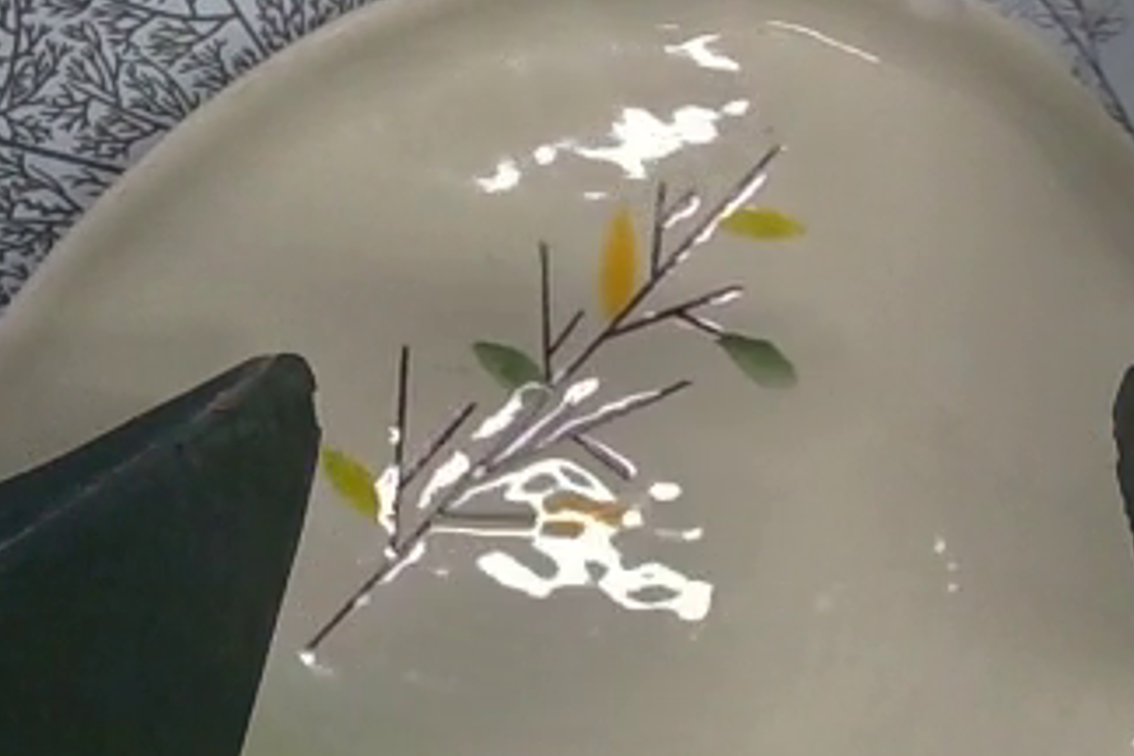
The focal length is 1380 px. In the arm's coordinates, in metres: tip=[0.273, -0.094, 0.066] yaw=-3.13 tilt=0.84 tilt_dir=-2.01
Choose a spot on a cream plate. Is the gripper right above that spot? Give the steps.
Cream plate: pixel (733, 726)
Where the gripper would land: (557, 314)
Error right in the picture: about 0.028 m
Error up in the picture: about -0.069 m
Picture right, in the arm's axes = (cos(yaw), sin(yaw)) = (cos(-3.13), sin(-3.13)) = (-1.000, -0.012)
Picture up, in the arm's axes = (-sin(yaw), cos(yaw)) = (0.012, -1.000)
Move = error right * picture right + error up * picture up = 0.028 * (-1.000, -0.012) + (-0.069) * (0.012, -1.000) = (-0.029, 0.069) m
Goal = tip + move = (0.273, -0.094) + (-0.029, 0.069) = (0.244, -0.025) m
Length of the move = sqrt((-0.029)^2 + 0.069^2) = 0.075 m
Lined up (within 0.02 m)? 0.075 >= 0.02, so no
